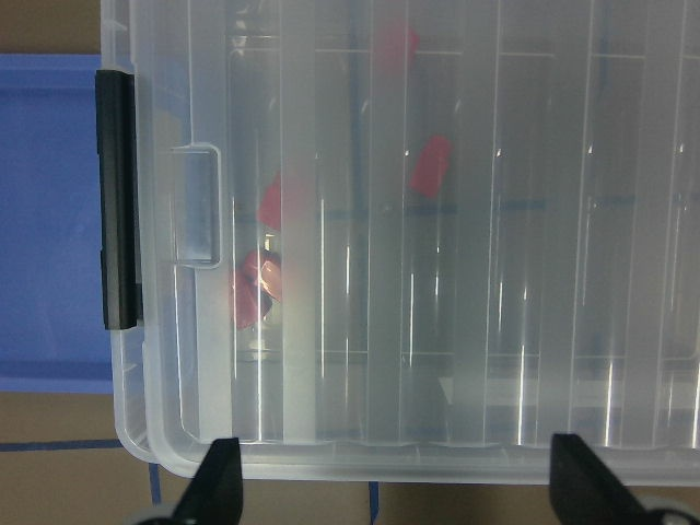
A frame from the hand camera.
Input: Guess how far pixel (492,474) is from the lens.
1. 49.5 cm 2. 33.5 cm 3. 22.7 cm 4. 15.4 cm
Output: 2.
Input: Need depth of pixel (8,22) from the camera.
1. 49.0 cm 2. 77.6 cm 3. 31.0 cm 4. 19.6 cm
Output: 1.
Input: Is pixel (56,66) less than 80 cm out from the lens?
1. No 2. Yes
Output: 2.
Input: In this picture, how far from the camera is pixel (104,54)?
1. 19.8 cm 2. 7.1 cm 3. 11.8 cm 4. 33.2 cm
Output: 4.
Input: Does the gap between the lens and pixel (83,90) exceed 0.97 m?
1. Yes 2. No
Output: 2.
